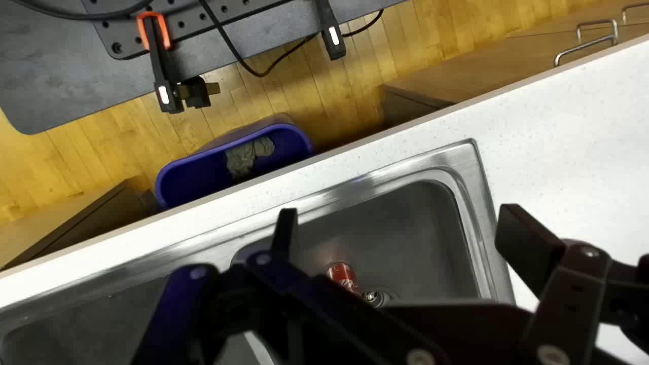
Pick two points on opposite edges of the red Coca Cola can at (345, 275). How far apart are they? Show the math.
Real size ≈ 6.5 cm
Edges: (330, 265), (357, 284)
Size in the image = √((357 - 330)² + (284 - 265)²) = 33 px
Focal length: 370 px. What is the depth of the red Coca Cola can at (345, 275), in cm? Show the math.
Distance = focal length × real size / size in the image = 370 × 6.5 / 33 = 72.9 cm
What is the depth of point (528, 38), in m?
1.079
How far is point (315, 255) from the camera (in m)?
0.687
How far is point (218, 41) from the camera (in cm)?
40.3
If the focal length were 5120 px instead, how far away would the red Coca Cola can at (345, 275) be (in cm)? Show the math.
Distance = focal length × real size / size in the image = 5120 × 6.5 / 33 = 1008.5 cm
